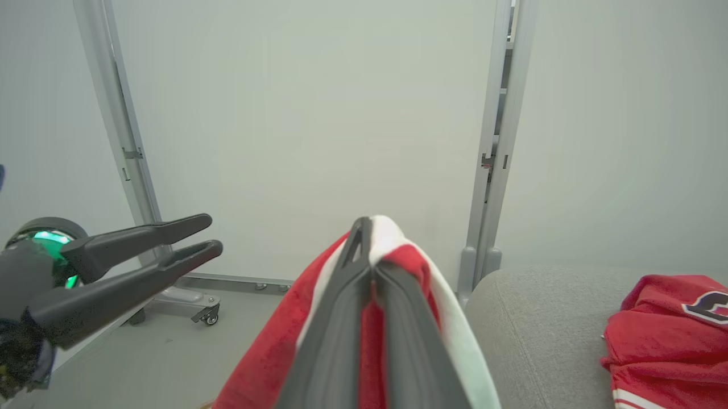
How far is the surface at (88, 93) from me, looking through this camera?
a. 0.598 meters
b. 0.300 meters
a
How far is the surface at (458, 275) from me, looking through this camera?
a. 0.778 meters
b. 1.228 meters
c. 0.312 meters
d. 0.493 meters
a
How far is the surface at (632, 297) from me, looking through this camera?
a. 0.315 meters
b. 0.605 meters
a
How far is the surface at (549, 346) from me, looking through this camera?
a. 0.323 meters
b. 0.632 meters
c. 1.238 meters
a
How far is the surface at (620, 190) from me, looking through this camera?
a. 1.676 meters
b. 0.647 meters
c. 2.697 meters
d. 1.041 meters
b
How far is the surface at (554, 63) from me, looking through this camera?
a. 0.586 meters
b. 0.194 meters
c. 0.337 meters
a
